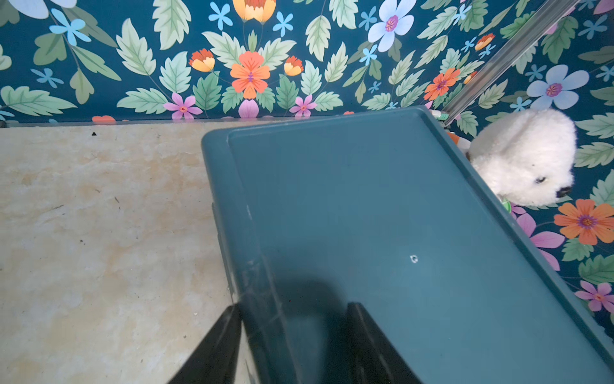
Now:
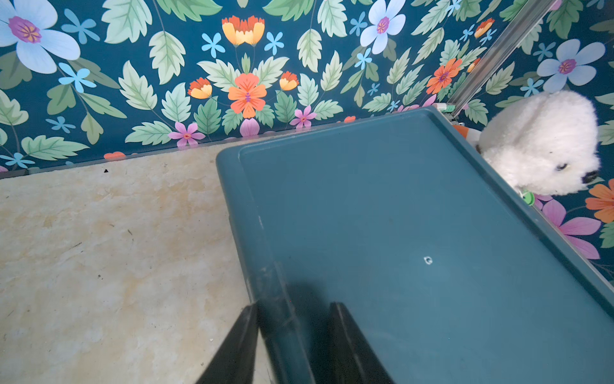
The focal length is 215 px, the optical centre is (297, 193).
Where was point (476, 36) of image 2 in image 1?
[476, 48]
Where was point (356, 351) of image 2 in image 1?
on the gripper
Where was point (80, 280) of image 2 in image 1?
[60, 243]
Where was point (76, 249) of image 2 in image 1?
[57, 210]
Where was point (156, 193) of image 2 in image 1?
[147, 163]
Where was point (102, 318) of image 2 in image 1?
[82, 283]
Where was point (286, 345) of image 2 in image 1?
moved
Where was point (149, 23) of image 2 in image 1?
out of view
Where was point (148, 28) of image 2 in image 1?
out of view
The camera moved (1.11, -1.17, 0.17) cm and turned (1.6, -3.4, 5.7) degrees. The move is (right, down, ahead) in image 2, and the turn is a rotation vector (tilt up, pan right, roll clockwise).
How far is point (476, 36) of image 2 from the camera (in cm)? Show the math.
Same point in image 1: (476, 48)
Lens distortion: small, but non-square pixels can throw off triangulation
Depth by eye: about 47.8 cm
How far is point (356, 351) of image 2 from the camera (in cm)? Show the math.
Same point in image 1: it moves with the camera, so can't triangulate
Depth by eye: about 6.6 cm
